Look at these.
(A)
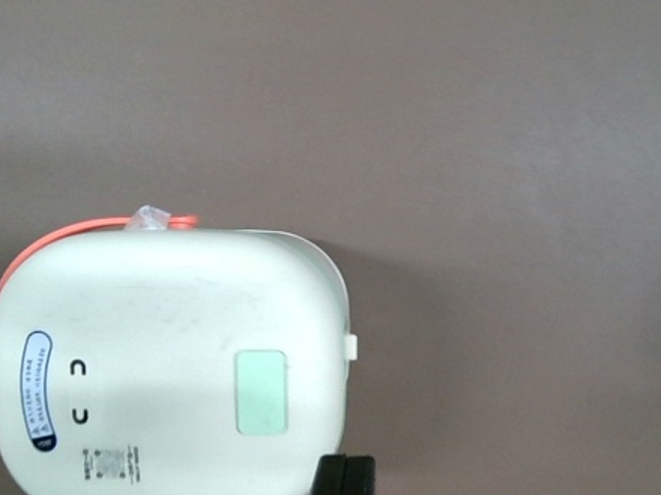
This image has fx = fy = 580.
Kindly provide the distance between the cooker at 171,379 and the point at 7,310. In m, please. 0.094 m.
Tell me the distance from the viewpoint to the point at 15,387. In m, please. 0.312 m.
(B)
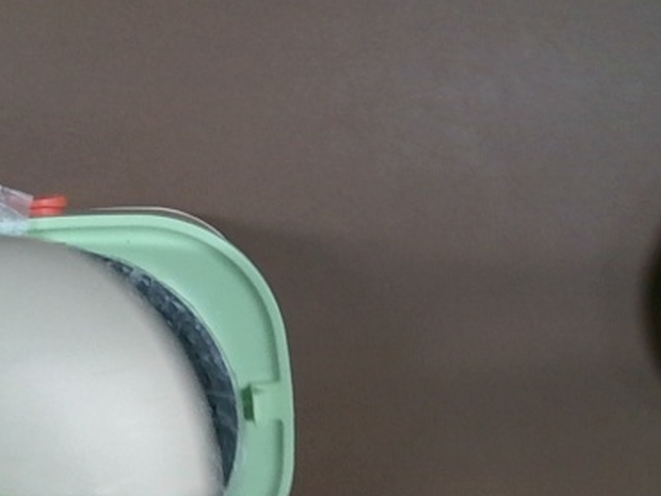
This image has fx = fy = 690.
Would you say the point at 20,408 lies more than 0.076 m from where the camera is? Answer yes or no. Yes.
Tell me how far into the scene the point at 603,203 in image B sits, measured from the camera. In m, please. 0.474 m.
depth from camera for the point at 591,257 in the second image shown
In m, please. 0.476 m.
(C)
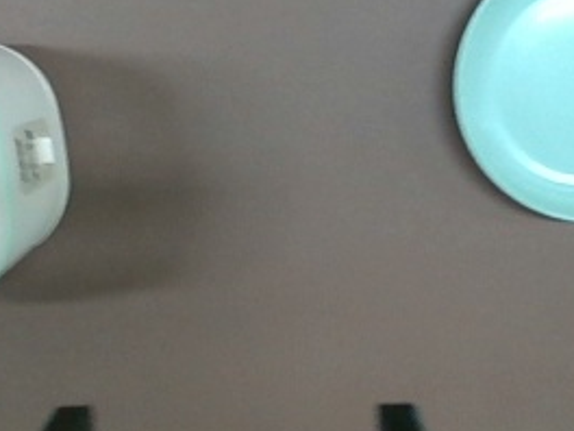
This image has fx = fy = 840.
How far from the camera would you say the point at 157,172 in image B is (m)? 0.416 m.
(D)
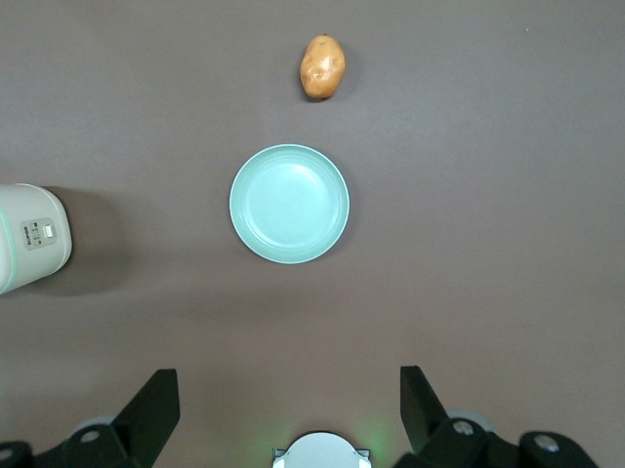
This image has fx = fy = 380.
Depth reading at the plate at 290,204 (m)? 0.640 m.
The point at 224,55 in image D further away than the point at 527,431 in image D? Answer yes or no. No.
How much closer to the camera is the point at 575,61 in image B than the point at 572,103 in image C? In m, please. 0.135 m.
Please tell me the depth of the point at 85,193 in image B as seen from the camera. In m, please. 0.409 m.
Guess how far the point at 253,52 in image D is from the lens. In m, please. 0.611 m.
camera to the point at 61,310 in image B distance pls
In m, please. 0.151 m.
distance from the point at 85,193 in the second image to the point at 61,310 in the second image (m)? 0.276 m.
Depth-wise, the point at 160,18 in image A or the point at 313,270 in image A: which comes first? The point at 313,270 in image A.
